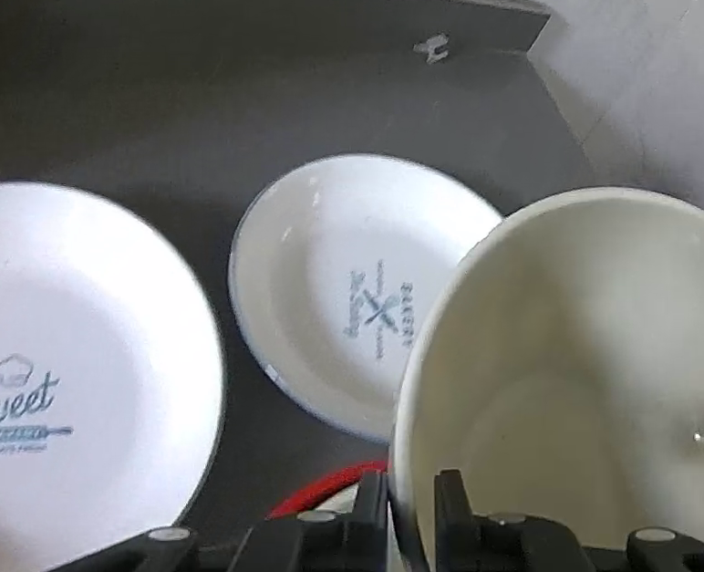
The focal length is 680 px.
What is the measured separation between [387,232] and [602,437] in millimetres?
215

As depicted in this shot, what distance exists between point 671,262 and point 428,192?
0.224m

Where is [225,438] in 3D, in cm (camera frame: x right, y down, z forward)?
(-6.1, 7.2, 31.7)

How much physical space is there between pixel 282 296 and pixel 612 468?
0.197 meters

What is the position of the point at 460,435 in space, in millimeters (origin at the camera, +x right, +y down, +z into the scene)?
(30, 42, 185)

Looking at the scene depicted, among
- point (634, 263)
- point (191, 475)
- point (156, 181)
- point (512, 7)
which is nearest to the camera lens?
point (634, 263)

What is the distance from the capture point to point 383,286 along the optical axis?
0.380 m

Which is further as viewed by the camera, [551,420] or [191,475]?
[191,475]

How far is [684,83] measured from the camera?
0.694 m

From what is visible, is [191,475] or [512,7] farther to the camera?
[512,7]

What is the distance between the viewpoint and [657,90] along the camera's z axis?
69.5cm

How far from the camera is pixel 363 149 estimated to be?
0.447 meters

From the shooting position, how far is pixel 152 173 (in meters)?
0.387

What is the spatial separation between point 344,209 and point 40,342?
0.602 ft

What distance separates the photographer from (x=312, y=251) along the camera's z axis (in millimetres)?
377

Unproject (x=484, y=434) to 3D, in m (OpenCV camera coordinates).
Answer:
(0.039, 0.044, 0.194)

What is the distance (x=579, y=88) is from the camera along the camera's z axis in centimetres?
65.9

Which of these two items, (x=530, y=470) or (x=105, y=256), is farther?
(x=105, y=256)

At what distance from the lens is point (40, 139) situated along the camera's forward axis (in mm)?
378

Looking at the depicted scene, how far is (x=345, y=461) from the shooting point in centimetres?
32.7

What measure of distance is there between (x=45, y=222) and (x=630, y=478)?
0.288 m

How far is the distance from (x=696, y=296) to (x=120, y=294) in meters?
0.256

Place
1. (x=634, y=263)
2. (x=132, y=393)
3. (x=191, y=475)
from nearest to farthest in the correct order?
(x=634, y=263)
(x=191, y=475)
(x=132, y=393)
